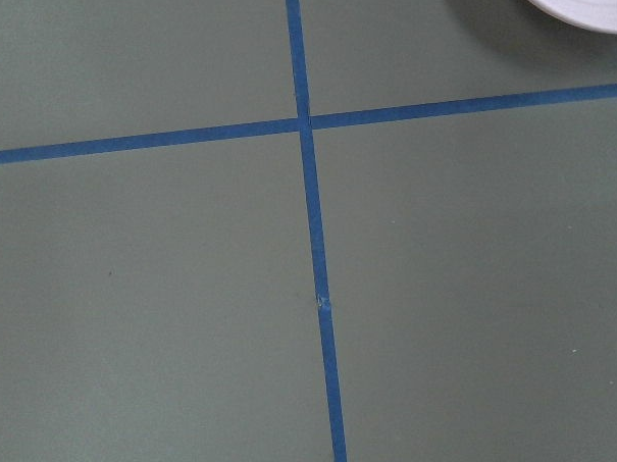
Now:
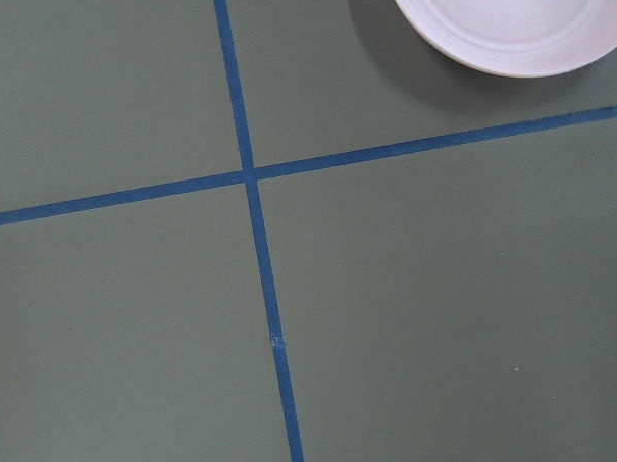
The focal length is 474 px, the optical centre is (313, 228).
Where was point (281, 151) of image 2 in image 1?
[341, 100]
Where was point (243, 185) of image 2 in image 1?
[297, 133]
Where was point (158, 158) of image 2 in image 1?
[209, 99]
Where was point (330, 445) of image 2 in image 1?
[370, 413]
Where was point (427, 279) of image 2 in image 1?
[487, 249]
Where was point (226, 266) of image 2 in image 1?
[274, 219]
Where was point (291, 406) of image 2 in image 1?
[332, 370]
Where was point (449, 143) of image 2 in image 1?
[524, 102]
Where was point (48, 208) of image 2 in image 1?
[91, 145]
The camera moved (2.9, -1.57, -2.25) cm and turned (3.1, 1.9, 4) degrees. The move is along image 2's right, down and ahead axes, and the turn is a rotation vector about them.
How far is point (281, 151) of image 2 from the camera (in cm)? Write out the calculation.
In image 1: (341, 100)
Lens distortion: small
Without the rotation = (341, 100) rotated by (-3.1, -1.9, -4) degrees = (317, 126)
Parallax in x = 317 - 281 = 36 px
Pixels from centre = 317 - 313 = 4 px
Depth = (focal length * move right - pixels from centre * move ahead) / parallax = (474 * 2.9 - 4 * (-2.25)) / 36 = (1374.6 - (-9)) / 36 = 1383.6 / 36 = 38.4 cm
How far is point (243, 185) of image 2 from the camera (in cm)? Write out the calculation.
In image 1: (297, 133)
Lens distortion: small
Without the rotation = (297, 133) rotated by (-3.1, -1.9, -4) degrees = (276, 161)
Parallax in x = 276 - 243 = 33 px
Pixels from centre = 276 - 313 = -37 px
Depth = (focal length * move right - pixels from centre * move ahead) / parallax = (474 * 2.9 - (-37) * (-2.25)) / 33 = (1374.6 - 83.25) / 33 = 1291.35 / 33 = 39.1 cm
